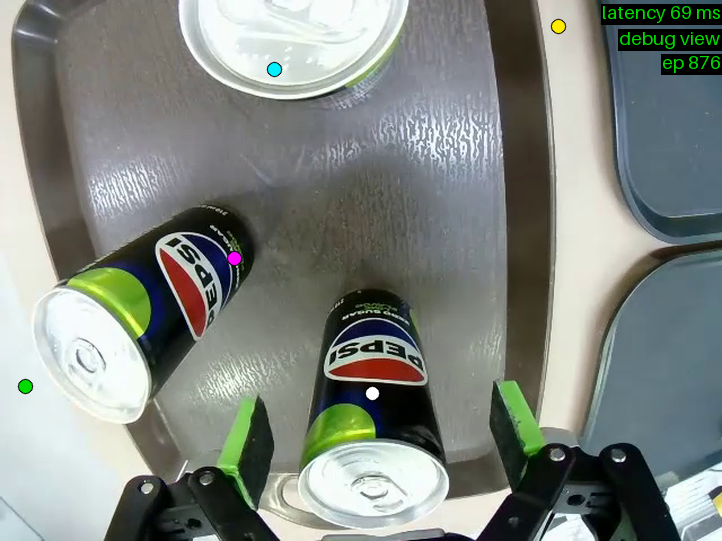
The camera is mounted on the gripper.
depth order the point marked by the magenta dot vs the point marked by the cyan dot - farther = point marked by the magenta dot
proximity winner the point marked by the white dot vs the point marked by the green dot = point marked by the white dot
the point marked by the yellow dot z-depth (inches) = 6.7
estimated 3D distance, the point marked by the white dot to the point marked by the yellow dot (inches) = 8.1
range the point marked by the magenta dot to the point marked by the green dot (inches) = 12.4
